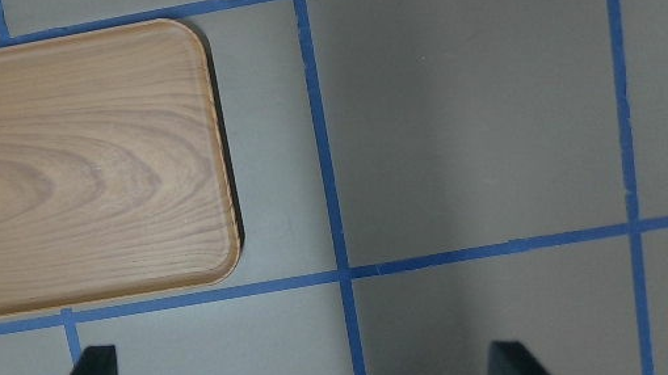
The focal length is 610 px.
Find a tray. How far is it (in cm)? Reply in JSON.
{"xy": [42, 175], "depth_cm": 50.7}
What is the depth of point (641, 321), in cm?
51.0
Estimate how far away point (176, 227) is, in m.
0.509
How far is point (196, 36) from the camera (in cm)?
48.3
